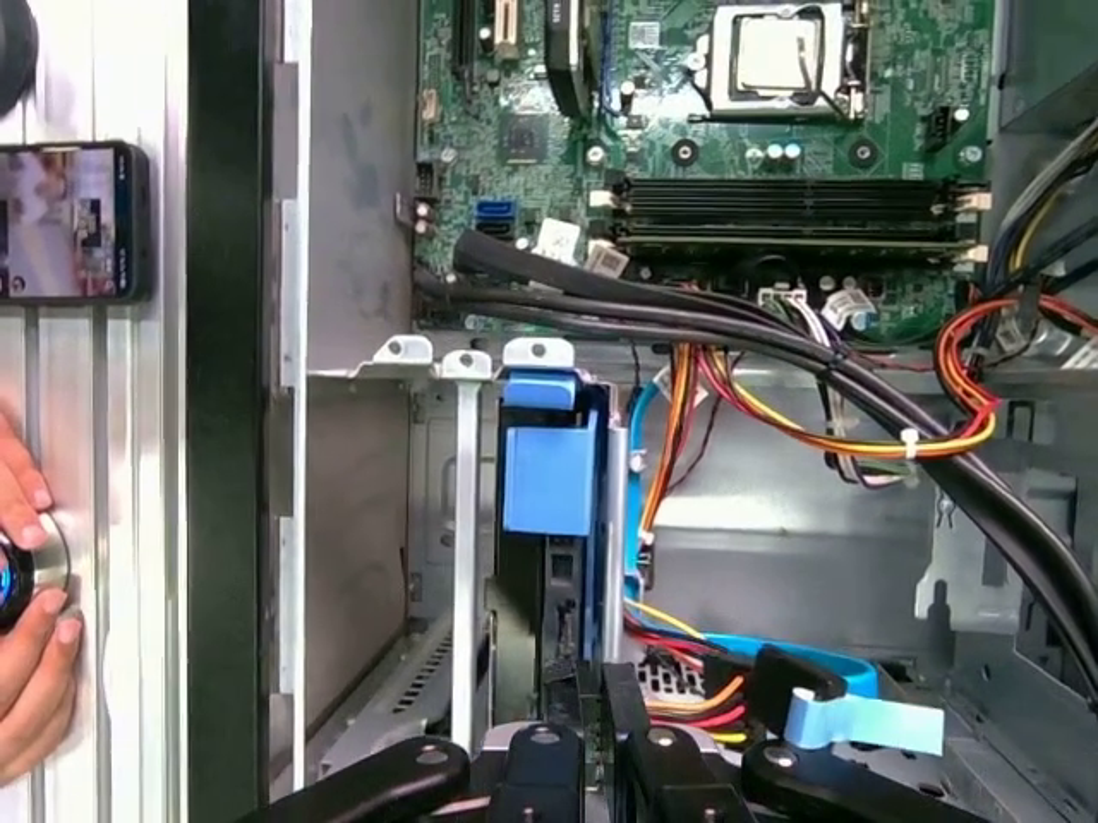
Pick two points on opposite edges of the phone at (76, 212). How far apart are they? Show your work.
True size ≈ 7.9 cm
Edge pixels: (76, 143), (76, 304)
Apparent size = 304 − 143 = 161 px
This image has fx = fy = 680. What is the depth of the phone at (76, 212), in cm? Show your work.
Depth = focal length × true size ÷ apparent size = 680 × 7.9 ÷ 161 = 33.4 cm
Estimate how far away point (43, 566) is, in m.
0.352
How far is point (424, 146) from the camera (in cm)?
30.4
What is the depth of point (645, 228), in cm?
29.0
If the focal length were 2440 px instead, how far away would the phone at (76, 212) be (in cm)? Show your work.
Depth = focal length × true size ÷ apparent size = 2440 × 7.9 ÷ 161 = 119.7 cm
